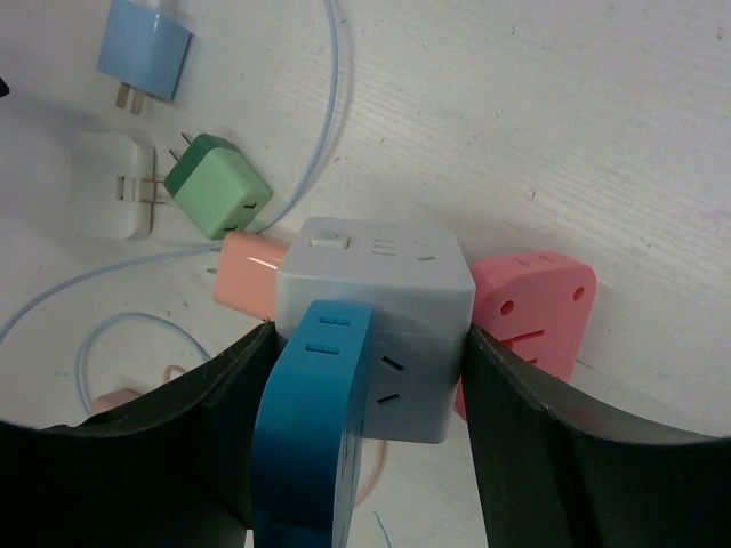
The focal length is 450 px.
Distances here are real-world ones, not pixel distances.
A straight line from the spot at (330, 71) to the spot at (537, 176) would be 4.7 inches long.
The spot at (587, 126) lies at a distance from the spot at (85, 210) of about 11.5 inches.
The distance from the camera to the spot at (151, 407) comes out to 3.2 inches.
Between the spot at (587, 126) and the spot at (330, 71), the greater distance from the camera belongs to the spot at (330, 71).
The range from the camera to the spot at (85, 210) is 11.1 inches.
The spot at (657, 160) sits 7.5 inches from the camera.
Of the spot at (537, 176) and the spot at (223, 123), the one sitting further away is the spot at (223, 123).
